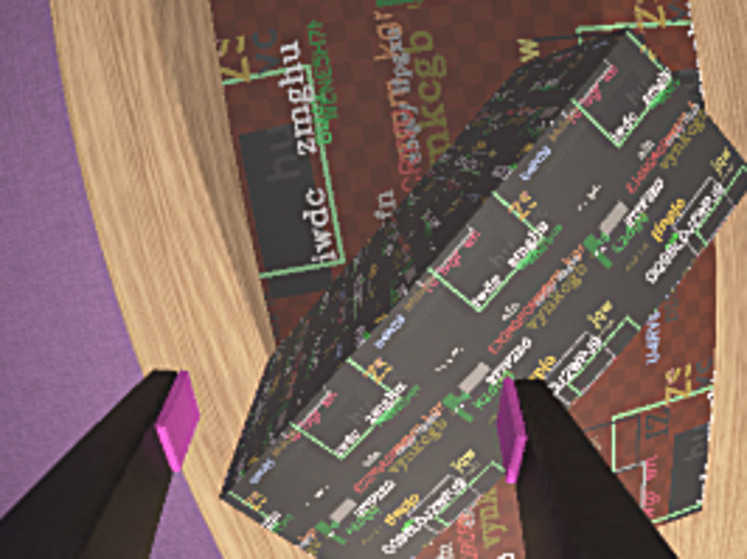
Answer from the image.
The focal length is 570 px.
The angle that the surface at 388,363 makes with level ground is 0°.
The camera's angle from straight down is 15°.
